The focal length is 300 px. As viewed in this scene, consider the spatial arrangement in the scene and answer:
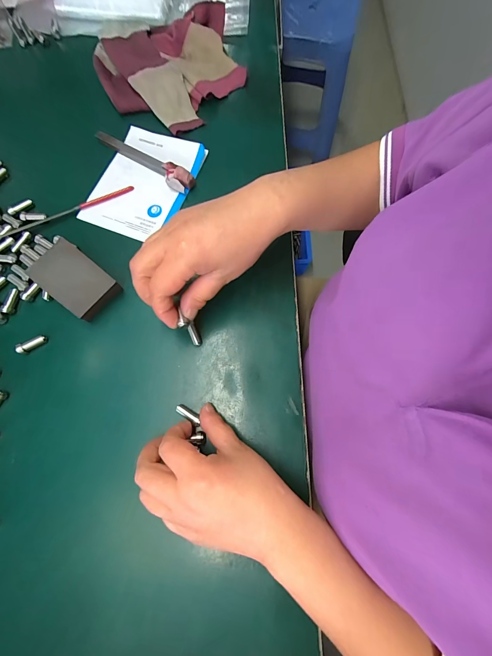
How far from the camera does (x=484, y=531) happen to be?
145mm

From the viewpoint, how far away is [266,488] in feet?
0.716

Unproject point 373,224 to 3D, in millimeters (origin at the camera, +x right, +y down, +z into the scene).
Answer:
(97, -79, 229)

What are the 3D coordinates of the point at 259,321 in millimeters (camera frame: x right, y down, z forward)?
(13, -7, 308)

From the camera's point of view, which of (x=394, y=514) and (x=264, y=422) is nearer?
(x=394, y=514)

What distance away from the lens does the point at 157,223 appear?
0.342 meters

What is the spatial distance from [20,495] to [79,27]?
1.996ft

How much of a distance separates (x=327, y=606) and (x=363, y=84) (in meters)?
1.571

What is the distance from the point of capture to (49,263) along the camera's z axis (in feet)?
0.947

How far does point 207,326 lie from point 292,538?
19.2 cm

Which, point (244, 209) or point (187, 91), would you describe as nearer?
point (244, 209)

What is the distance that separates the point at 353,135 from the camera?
1.469 m

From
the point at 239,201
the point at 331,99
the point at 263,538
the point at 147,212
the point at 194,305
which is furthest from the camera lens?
the point at 331,99

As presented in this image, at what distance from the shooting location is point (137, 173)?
36.3 cm

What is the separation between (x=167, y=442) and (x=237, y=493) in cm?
6.5

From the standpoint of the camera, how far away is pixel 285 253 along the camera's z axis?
327mm

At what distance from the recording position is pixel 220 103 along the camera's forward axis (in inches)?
15.22

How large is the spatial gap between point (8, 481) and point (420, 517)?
33.5cm

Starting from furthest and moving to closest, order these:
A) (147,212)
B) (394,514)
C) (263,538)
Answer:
(147,212), (263,538), (394,514)

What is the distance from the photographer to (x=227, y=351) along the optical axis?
301 millimetres

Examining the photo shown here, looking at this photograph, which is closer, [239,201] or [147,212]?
[239,201]

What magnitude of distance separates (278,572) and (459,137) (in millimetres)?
323

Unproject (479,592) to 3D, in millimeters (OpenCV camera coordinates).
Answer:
(111, 126, 142)
